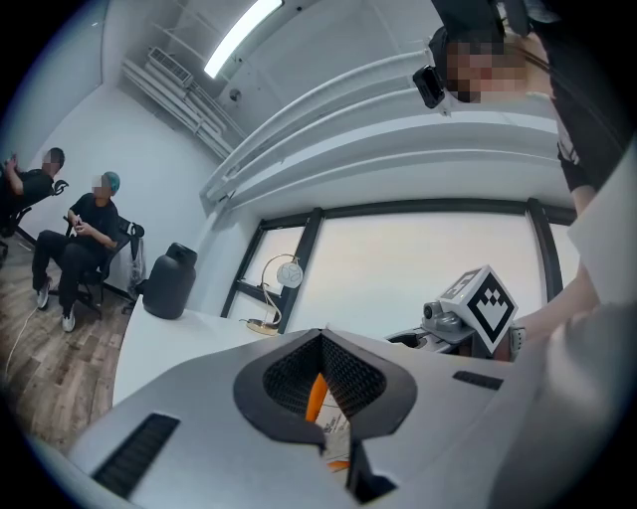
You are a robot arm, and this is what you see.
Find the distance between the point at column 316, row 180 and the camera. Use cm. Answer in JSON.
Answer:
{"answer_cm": 115}
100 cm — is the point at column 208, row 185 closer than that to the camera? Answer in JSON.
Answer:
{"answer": false}
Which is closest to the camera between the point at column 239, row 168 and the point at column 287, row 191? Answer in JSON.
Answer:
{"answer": "point at column 287, row 191"}
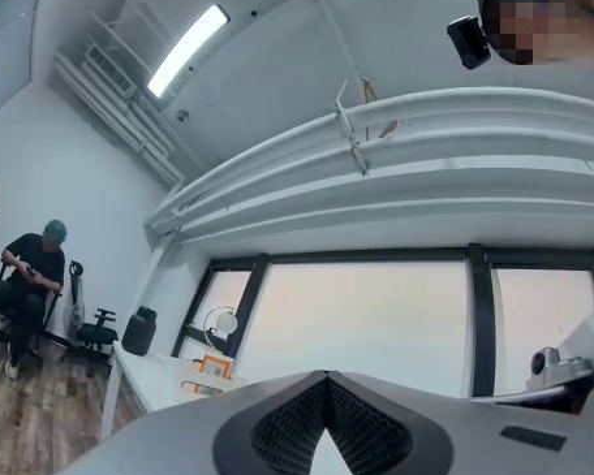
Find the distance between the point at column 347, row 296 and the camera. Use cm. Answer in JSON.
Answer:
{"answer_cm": 126}
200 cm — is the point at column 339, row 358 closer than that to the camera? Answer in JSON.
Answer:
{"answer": true}
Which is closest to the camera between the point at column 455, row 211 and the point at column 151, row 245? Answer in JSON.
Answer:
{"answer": "point at column 455, row 211"}
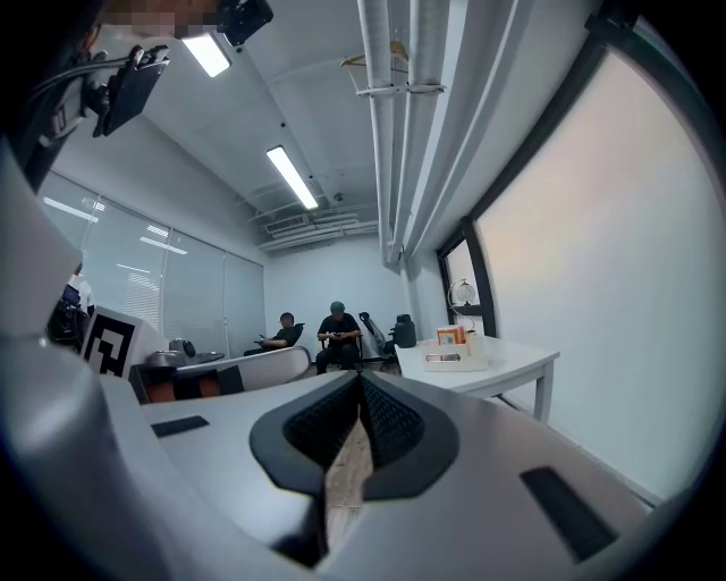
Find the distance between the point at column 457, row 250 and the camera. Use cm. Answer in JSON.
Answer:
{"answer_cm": 186}
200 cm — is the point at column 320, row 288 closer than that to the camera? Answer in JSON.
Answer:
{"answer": false}
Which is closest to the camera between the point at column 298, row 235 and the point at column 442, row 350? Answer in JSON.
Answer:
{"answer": "point at column 442, row 350"}
